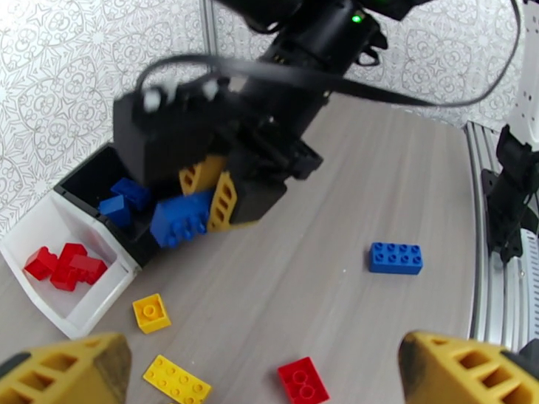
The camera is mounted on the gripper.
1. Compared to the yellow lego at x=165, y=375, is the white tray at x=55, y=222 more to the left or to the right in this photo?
Left
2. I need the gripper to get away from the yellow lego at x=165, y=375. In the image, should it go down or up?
Up
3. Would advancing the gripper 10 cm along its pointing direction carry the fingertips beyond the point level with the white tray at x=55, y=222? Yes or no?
No
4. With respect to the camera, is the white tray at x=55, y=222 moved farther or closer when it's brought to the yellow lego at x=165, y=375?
Closer
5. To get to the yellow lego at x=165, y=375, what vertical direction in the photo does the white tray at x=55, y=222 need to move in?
Down
